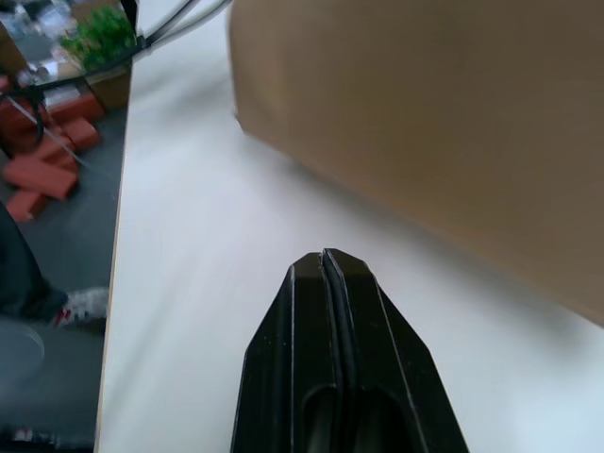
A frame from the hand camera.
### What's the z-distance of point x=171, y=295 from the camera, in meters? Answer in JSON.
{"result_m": 0.180}

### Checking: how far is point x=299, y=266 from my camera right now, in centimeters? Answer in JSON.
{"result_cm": 8.4}

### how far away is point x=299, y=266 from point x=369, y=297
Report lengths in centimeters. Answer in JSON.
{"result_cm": 2.0}

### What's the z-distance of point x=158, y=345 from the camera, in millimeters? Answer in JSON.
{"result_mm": 165}

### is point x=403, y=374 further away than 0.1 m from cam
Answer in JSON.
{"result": false}

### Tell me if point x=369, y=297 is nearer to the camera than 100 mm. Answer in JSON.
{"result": true}

